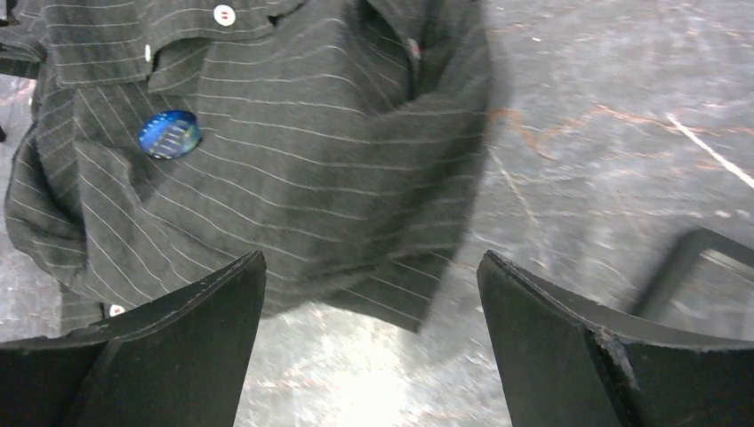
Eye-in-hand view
sideways offset the brooch vs gripper
(in mm) No need to be exact. Spell it out. one hundred forty-five millimetres to the left
By how much should the gripper move forward to bring its tips level with the brooch? (in mm) No need to be exact. Spell it out. one hundred thirty-six millimetres
